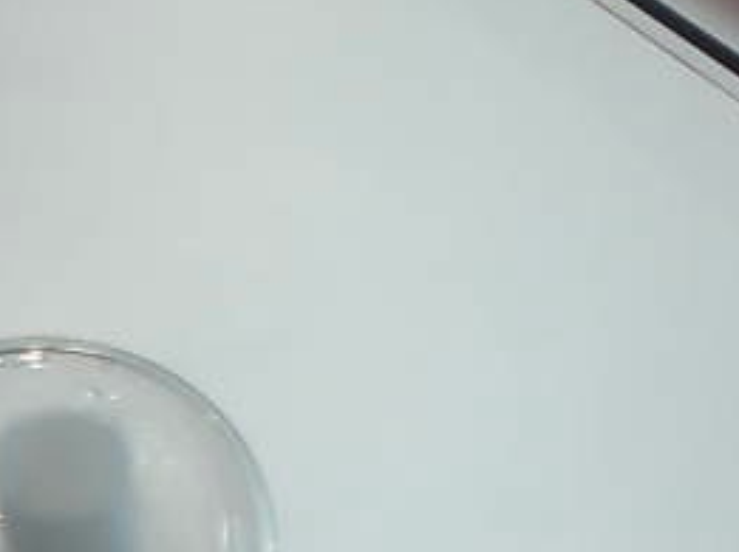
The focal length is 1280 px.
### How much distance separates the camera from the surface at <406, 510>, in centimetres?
~44 centimetres

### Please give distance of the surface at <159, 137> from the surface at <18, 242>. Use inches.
~3 inches

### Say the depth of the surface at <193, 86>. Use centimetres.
~56 centimetres

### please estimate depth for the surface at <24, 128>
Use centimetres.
~53 centimetres

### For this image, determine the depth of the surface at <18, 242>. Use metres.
~0.49 metres

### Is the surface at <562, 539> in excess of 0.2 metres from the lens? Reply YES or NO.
YES

